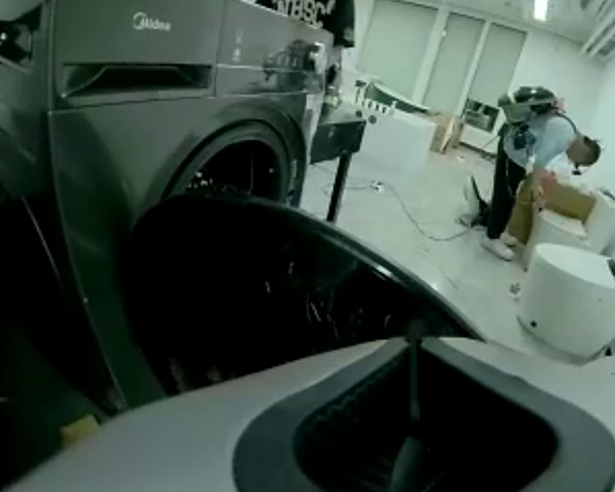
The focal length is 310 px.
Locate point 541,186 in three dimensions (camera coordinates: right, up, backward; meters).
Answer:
(1.870, 0.438, -1.985)

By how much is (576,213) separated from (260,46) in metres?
2.654

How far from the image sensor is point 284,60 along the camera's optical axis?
1.604 ft

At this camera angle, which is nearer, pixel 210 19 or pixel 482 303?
pixel 210 19

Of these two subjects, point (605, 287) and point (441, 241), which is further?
point (441, 241)

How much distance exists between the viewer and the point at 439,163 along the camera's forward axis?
3.957 m

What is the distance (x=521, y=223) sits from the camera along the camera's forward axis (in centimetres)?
209.0

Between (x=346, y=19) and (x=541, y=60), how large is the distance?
434.2 cm

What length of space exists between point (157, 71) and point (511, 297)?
6.688 feet

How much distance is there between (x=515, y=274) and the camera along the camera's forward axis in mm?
1875

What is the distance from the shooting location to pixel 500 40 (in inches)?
138.08

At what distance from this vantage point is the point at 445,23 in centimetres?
384.8

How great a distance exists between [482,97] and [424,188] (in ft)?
8.155

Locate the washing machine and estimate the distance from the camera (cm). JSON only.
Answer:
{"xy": [157, 110], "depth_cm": 34.4}

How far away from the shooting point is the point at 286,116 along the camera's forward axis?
23.07 inches

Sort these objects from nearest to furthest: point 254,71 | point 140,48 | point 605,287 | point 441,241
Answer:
point 140,48 → point 254,71 → point 605,287 → point 441,241

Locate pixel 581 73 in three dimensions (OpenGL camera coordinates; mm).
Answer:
(4039, 2588, -2981)

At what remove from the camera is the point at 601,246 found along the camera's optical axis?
156.6cm
